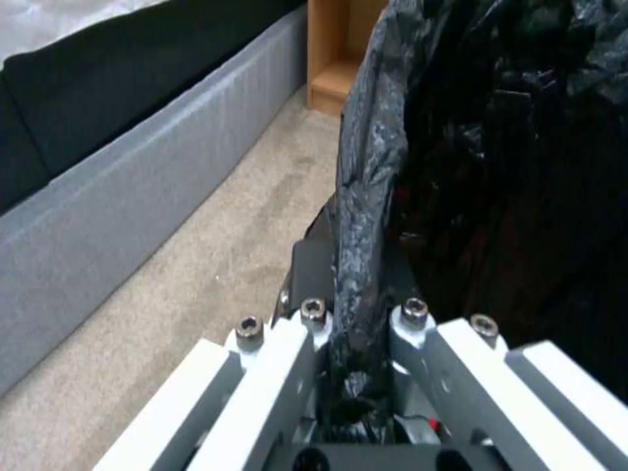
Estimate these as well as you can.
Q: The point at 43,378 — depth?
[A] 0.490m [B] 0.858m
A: A
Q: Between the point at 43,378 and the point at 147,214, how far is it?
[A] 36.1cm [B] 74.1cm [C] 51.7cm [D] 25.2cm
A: D
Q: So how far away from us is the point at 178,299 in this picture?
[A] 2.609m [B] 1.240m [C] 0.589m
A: C
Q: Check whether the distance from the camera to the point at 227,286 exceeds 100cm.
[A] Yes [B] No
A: B
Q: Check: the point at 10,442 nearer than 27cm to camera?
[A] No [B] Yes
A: A
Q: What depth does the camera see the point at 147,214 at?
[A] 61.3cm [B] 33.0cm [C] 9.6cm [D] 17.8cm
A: A
